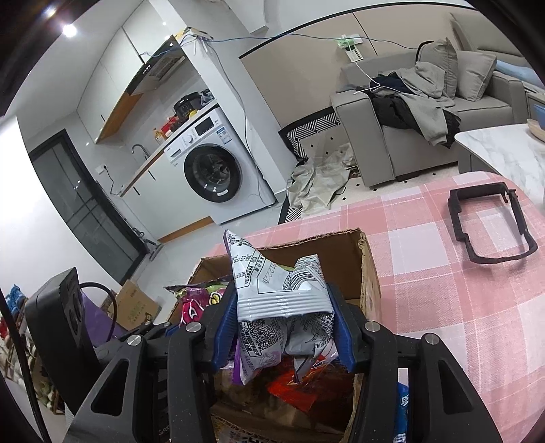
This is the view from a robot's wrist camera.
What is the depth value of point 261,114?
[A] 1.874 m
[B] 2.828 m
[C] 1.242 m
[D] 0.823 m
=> A
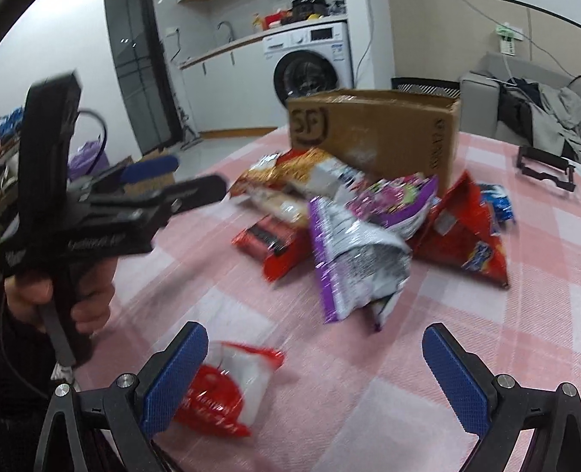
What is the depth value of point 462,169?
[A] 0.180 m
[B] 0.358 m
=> B
